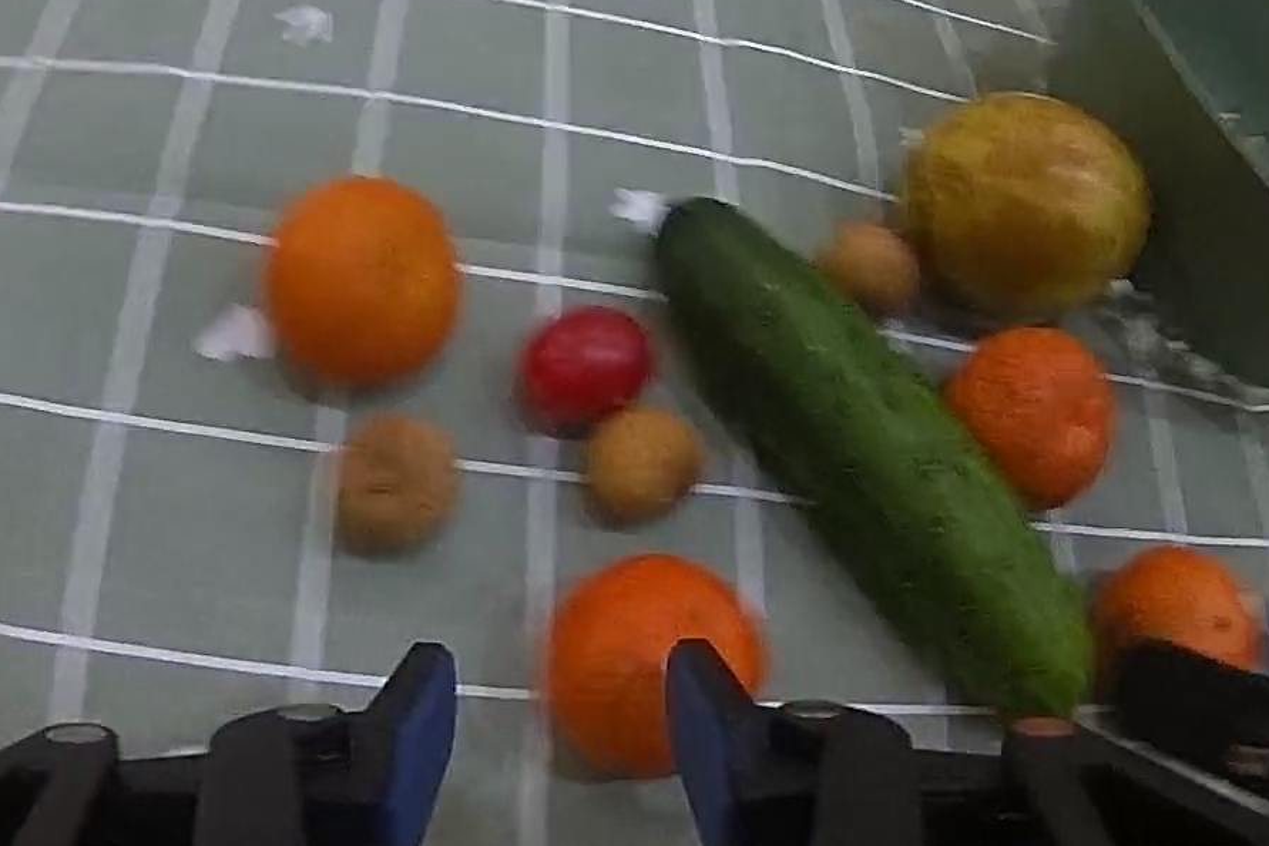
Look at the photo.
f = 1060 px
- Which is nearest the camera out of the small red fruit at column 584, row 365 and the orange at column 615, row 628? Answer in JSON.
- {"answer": "orange"}
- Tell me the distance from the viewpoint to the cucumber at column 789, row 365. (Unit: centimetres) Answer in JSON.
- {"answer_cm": 23.2}
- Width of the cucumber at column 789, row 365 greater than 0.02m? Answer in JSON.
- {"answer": true}
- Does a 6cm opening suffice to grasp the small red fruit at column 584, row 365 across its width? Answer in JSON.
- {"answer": true}
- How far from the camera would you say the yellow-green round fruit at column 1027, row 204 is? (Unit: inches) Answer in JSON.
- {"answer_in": 9.7}
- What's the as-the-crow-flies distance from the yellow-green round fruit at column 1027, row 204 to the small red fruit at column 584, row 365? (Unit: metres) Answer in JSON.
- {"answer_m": 0.122}
